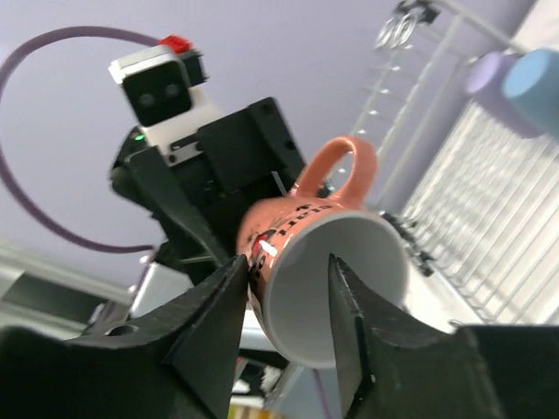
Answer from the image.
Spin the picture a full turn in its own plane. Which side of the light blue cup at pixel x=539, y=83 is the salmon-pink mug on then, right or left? Left.
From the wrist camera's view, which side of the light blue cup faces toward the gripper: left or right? Left.
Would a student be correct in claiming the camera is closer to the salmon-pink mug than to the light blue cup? Yes.
